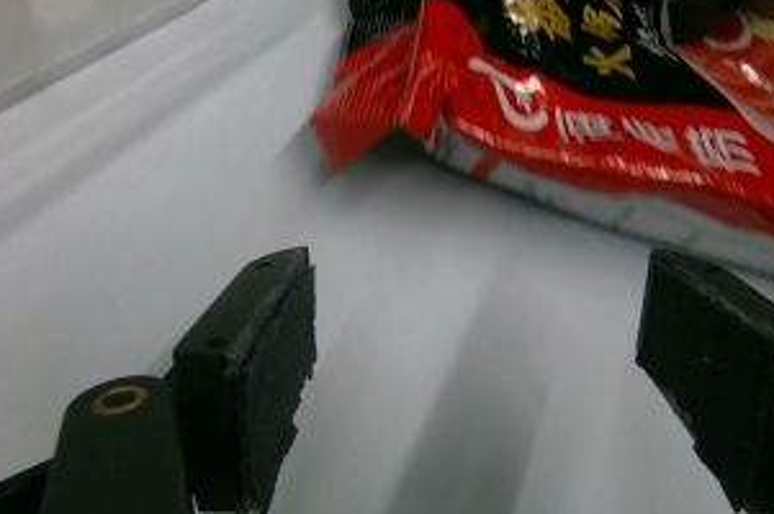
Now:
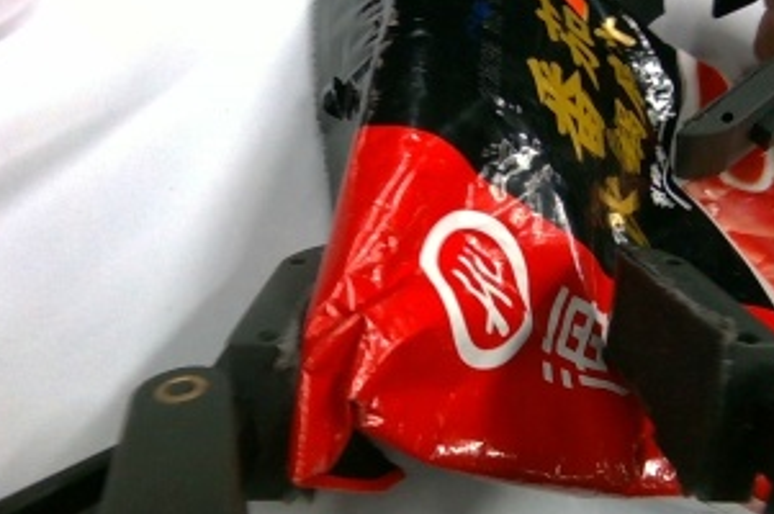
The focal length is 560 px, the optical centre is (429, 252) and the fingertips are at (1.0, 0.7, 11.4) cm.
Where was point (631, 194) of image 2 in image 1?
[619, 49]
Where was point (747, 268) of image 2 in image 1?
[721, 95]
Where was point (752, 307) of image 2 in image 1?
[716, 110]
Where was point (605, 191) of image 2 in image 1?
[588, 56]
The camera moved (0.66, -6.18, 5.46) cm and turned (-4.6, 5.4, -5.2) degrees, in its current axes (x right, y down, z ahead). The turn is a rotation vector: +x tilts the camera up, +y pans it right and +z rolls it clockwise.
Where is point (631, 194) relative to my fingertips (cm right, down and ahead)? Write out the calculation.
Match in image 1: (619, 49)
Lens distortion: small
Without the rotation = (619, 49) rotated by (4.6, -5.4, 5.2) degrees = (586, 19)
Shift in y = 19 - 194 = -175 px
Pixels from centre = 19 - 252 = -233 px
Depth = (focal length * move down - pixels from centre * move ahead) / shift = (560 * (-6.18) - (-233) * 5.46) / (-175) = (-3460.8 - (-1272.18)) / (-175) = -2188.62 / (-175) = 12.5 cm
Right of the camera = (x - centre x) * depth / focal length = (631 - 429) * 12.5 / 560 = 4.5 cm
Down from the camera = (y - centre y) * depth / focal length = (194 - 252) * 12.5 / 560 = -1.3 cm
From the fingertips = (right, down, depth) - fingertips = (4.5, -1.3, 12.5) - (1.0, 0.7, 11.4) = (3.5, -2.0, 1.1) cm
Would the fingertips close on that exact spot? no
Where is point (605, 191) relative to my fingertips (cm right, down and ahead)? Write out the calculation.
Match in image 1: (588, 56)
Lens distortion: small
Without the rotation = (588, 56) rotated by (4.6, -5.4, 5.2) degrees = (555, 23)
Shift in y = 23 - 191 = -168 px
Pixels from centre = 23 - 252 = -229 px
Depth = (focal length * move down - pixels from centre * move ahead) / shift = (560 * (-6.18) - (-229) * 5.46) / (-168) = (-3460.8 - (-1250.34)) / (-168) = -2210.46 / (-168) = 13.2 cm
Right of the camera = (x - centre x) * depth / focal length = (605 - 429) * 13.2 / 560 = 4.1 cm
Down from the camera = (y - centre y) * depth / focal length = (191 - 252) * 13.2 / 560 = -1.4 cm
From the fingertips = (right, down, depth) - fingertips = (4.1, -1.4, 13.2) - (1.0, 0.7, 11.4) = (3.1, -2.1, 1.8) cm
Would the fingertips close on that exact spot? no
